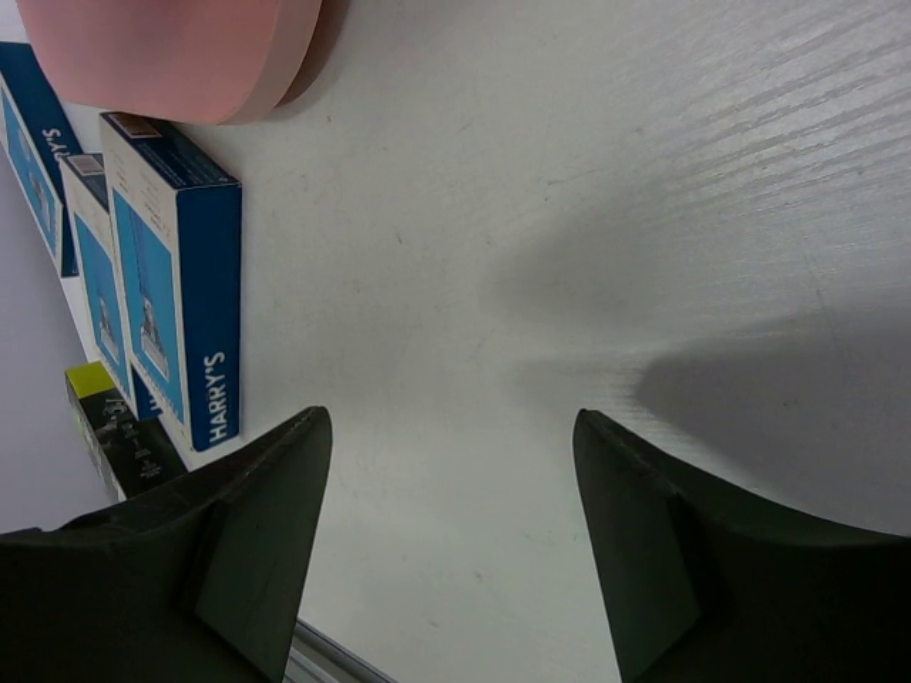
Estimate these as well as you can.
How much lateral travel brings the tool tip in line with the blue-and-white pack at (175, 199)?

Best guess: 13 centimetres to the left.

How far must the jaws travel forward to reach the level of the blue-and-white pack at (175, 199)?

I'd say 14 centimetres.

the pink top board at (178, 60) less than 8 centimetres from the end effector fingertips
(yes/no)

No

